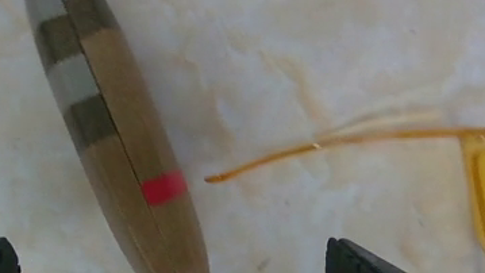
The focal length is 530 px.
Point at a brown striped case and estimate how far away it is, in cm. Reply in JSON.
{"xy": [93, 73], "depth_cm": 19.4}
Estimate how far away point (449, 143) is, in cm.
28.9
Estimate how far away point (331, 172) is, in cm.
27.7
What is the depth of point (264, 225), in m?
0.269
